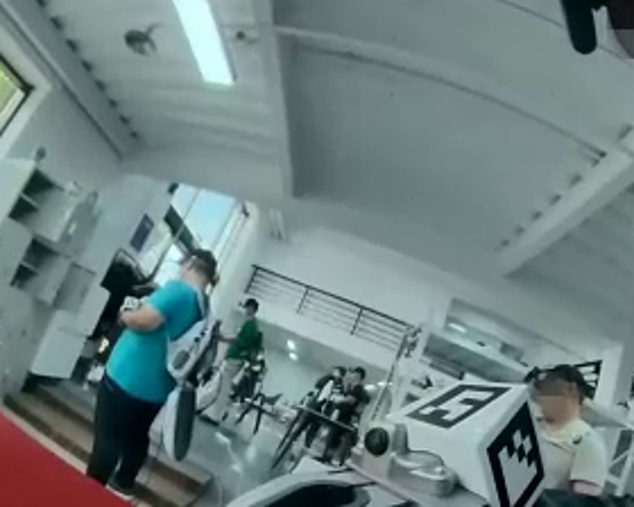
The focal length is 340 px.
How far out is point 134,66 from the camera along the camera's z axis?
2509 mm

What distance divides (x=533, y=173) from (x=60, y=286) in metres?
3.589

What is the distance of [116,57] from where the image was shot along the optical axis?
7.992 feet

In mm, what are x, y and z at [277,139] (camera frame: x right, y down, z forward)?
(-270, -852, 2588)

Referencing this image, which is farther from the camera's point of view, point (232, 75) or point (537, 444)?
point (232, 75)

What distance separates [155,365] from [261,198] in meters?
2.041

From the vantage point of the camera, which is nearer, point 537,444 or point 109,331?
point 537,444

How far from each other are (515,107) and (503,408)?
2.221m

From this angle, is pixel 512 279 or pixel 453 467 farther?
pixel 512 279

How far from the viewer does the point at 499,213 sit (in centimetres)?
271.7

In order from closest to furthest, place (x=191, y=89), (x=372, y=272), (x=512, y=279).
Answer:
(x=191, y=89)
(x=512, y=279)
(x=372, y=272)

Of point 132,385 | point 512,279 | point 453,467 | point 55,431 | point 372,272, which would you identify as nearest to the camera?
point 453,467

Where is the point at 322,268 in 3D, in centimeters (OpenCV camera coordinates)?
(9.2, 22.1, 541.1)

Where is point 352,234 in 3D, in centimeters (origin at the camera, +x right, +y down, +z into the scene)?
(31.1, -17.3, 316.3)

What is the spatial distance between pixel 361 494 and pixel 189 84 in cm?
302.7

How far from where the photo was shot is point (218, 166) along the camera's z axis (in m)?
3.389

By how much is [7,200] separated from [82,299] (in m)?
1.093

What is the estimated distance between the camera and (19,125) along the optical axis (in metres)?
2.207

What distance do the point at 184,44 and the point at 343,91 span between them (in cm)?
112.4

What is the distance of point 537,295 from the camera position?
2988 mm

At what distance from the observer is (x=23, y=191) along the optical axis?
2155 millimetres

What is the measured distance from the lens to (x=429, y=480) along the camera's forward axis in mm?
150

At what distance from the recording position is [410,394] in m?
2.181
